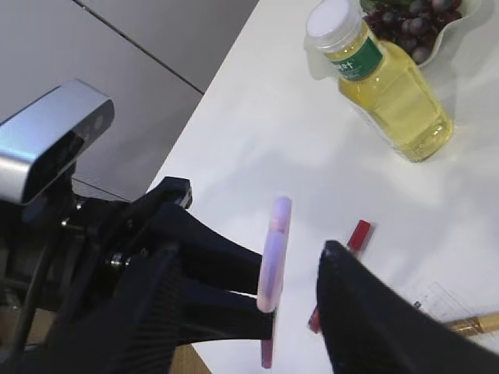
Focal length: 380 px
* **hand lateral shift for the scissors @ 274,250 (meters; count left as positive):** -0.01
